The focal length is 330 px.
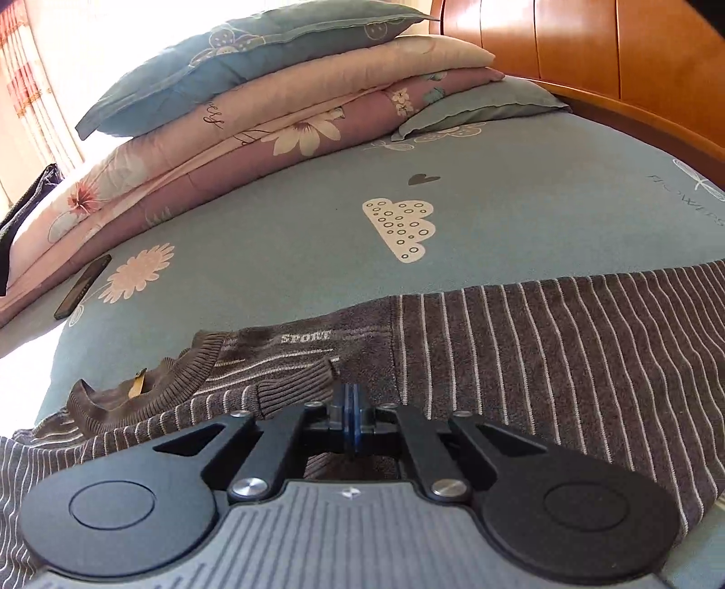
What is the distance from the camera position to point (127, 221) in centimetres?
56.8

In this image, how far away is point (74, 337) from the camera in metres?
0.364

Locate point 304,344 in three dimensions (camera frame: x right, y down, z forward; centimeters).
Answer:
(-3.2, 2.3, 23.3)

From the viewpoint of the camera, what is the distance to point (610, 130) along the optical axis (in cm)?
42.6

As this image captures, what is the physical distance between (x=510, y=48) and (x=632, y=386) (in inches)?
36.22

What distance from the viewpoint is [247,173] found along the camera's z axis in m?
0.584

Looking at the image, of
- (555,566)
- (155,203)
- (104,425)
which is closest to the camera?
(555,566)

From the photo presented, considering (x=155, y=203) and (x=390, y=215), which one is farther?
(x=155, y=203)

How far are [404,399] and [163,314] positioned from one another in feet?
0.939

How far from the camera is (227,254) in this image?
394 mm

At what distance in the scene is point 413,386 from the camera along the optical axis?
19.5cm

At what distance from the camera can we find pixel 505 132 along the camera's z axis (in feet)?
1.601

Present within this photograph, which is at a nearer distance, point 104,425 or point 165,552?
point 165,552

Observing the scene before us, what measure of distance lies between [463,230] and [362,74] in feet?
1.454

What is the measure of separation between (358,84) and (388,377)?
0.583 meters

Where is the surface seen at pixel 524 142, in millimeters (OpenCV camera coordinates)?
(278, -268, 439)

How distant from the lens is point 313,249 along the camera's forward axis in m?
0.343
